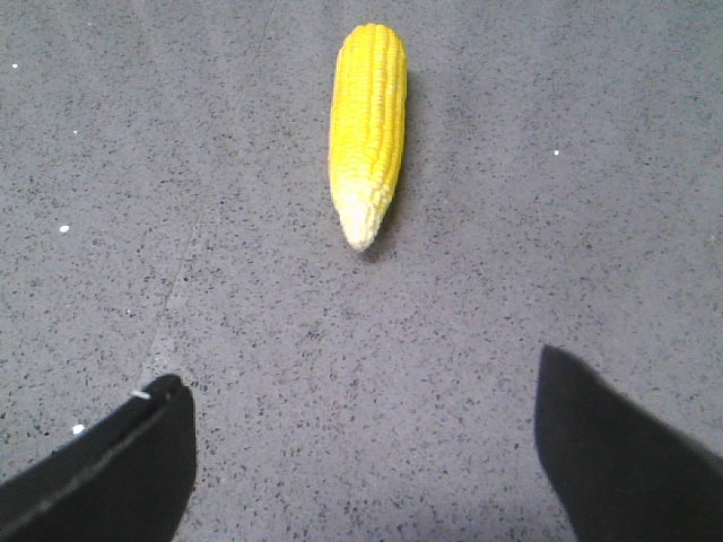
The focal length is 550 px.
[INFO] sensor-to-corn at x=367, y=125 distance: 33.3 cm
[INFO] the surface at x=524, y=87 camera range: 42.3 cm
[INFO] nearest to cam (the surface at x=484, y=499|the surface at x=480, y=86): the surface at x=484, y=499
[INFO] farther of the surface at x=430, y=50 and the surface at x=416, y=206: the surface at x=430, y=50
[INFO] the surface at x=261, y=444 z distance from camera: 26.1 cm
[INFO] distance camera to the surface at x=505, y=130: 39.4 cm
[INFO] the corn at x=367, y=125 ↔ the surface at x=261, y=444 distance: 18.8 cm
